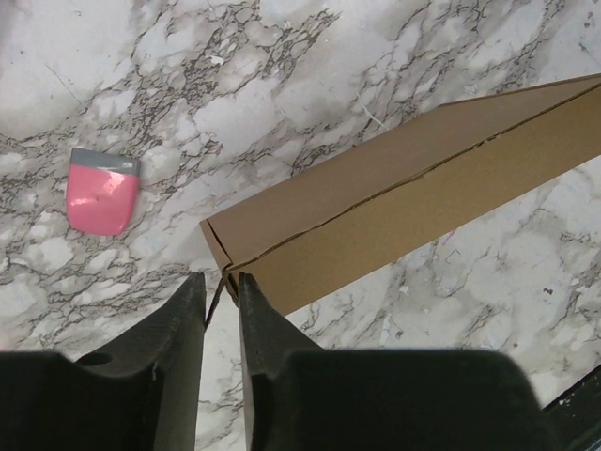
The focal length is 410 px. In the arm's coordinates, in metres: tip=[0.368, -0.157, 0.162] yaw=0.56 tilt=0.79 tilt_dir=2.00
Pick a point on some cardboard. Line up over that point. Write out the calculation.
Cardboard: pixel (346, 216)
Where the gripper would land: (202, 239)
Gap right in the picture ≈ 0.052 m
Gap up in the picture ≈ 0.022 m
Picture right, in the arm's axes = (cos(yaw), sin(yaw)) = (cos(0.56), sin(0.56)) = (0.847, 0.531)
Picture up, in the arm's axes = (-sin(yaw), cos(yaw)) = (-0.531, 0.847)
Move = gap right × picture right + gap up × picture up = 0.052 × (0.847, 0.531) + 0.022 × (-0.531, 0.847) = (0.032, 0.046) m
Goal = tip + move = (0.368, -0.157) + (0.032, 0.046) = (0.400, -0.111) m
Distance to move = √(0.032² + 0.046²) = 0.056 m
Lined up before the move (within 0.02 m)? 0.056 ≥ 0.02, so no
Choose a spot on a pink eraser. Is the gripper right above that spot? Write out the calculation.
Pink eraser: pixel (103, 183)
Where the gripper would land: (202, 239)
Gap right in the picture ≈ -0.062 m
Gap up in the picture ≈ 0.038 m
Picture right, in the arm's axes = (cos(yaw), sin(yaw)) = (cos(0.56), sin(0.56)) = (0.847, 0.531)
Picture up, in the arm's axes = (-sin(yaw), cos(yaw)) = (-0.531, 0.847)
Move = gap right × picture right + gap up × picture up = -0.062 × (0.847, 0.531) + 0.038 × (-0.531, 0.847) = (-0.073, -0.001) m
Goal = tip + move = (0.368, -0.157) + (-0.073, -0.001) = (0.295, -0.158) m
Distance to move = √((-0.073)² + (-0.001)²) = 0.073 m
Lined up (within 0.02 m)? 0.073 ≥ 0.02, so no
